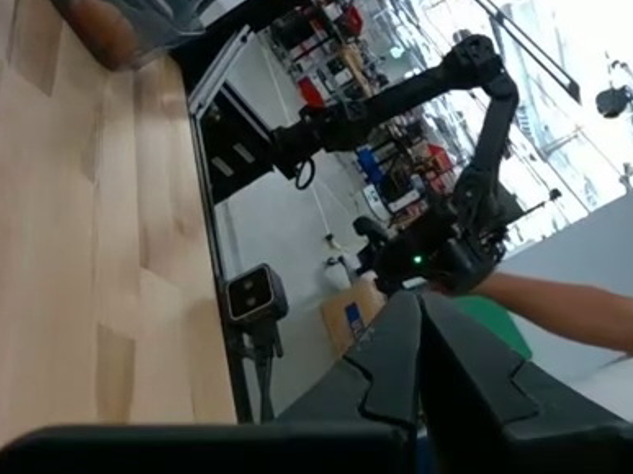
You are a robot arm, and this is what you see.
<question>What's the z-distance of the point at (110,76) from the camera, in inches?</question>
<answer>21.8 inches.</answer>
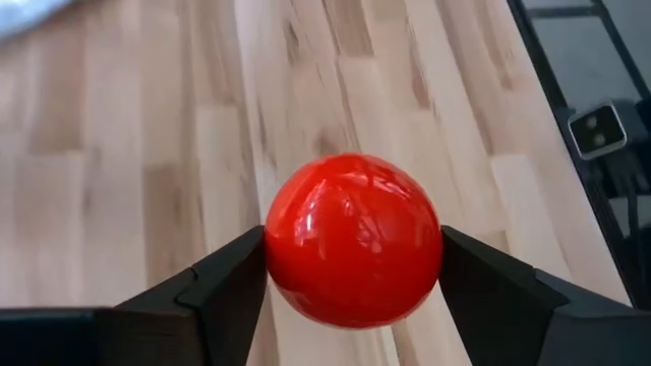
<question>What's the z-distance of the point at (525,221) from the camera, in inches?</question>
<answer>12.4 inches.</answer>
